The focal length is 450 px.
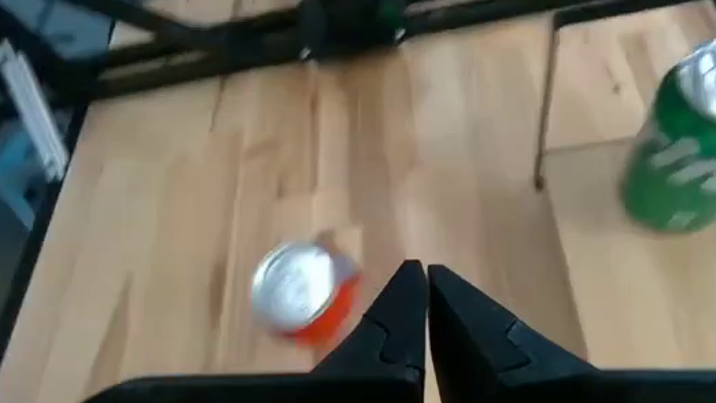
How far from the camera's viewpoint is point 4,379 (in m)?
0.447

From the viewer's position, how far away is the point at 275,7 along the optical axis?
1.917 feet

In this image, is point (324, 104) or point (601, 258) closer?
point (601, 258)

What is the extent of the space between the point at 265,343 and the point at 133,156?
292mm

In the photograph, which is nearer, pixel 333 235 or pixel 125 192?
pixel 333 235

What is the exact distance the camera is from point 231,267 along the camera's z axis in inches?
16.98

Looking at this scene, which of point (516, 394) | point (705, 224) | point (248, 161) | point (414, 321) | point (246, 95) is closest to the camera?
point (516, 394)

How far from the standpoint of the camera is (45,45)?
53.5cm

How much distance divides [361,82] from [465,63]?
11.5cm

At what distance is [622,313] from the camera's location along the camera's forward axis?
276mm

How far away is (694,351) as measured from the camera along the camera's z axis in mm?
255

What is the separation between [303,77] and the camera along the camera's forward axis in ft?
1.703

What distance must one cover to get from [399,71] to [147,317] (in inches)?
13.94

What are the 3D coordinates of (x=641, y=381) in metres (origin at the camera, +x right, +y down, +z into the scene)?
(0.022, 0.014, 0.033)

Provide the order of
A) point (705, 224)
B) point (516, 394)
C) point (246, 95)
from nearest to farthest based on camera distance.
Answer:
point (516, 394), point (705, 224), point (246, 95)

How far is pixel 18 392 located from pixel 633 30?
68.8 cm

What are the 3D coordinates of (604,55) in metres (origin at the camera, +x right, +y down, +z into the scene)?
(0.244, -0.145, 0.420)

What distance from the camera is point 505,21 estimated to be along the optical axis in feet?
1.557

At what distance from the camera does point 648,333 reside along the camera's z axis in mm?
266

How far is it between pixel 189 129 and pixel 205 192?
0.313 feet

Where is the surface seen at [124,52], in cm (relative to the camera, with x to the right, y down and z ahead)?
(-30.6, -19.6, 60.5)

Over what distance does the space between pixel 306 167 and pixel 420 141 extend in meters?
0.119
